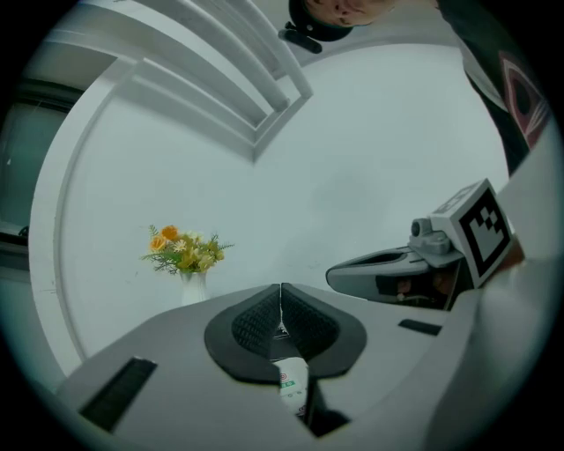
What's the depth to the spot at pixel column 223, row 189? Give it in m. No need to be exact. Its depth is about 0.70 meters.
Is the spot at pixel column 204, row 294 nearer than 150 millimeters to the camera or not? no
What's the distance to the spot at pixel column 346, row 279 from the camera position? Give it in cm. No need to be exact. The depth is 12 centimeters.
